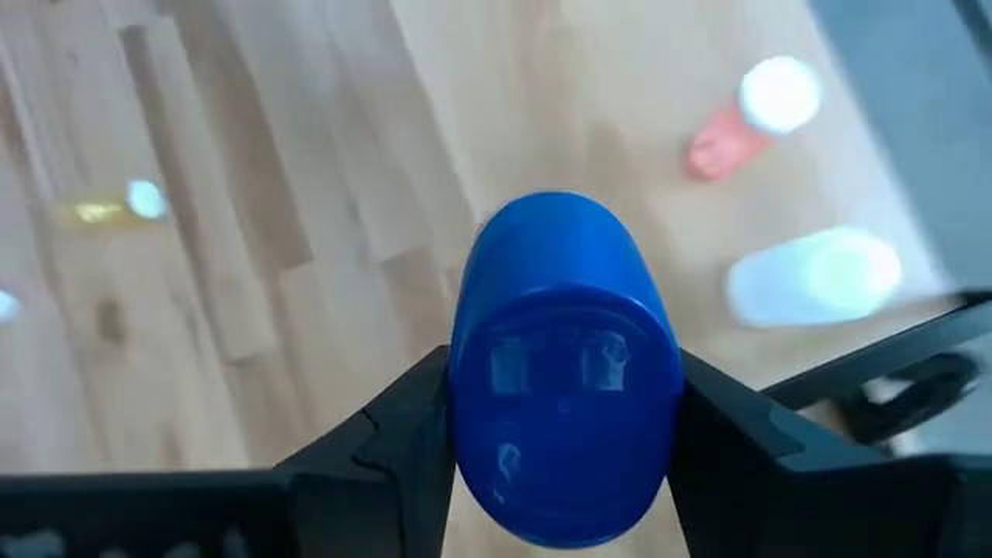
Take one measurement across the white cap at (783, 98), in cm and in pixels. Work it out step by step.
Actual span ≈ 2.7 cm
Edges: (753, 68), (807, 121)
Apparent span = √((807 - 753)² + (121 - 68)²) = 76 px
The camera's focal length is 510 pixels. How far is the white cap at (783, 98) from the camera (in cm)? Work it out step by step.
Depth = focal length · actual span / apparent span = 510 · 2.7 / 76 = 18.1 cm
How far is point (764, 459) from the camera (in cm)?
6.1
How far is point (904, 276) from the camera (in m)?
0.231
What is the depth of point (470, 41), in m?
0.241
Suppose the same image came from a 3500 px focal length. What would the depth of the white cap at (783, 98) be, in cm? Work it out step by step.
Depth = focal length · actual span / apparent span = 3500 · 2.7 / 76 = 124.3 cm
